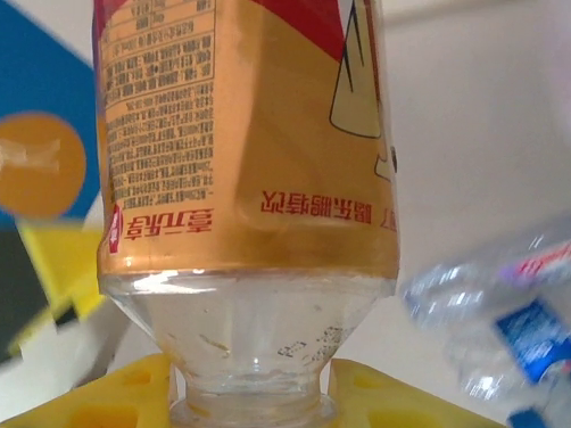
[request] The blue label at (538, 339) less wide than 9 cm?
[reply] Yes.
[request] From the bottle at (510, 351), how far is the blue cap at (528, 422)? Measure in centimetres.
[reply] 5.1 cm.
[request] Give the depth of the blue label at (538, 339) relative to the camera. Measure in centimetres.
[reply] 32.9 cm.
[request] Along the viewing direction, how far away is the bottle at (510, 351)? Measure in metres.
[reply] 0.337 m.
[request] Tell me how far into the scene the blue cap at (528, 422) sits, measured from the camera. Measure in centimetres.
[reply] 32.4 cm.
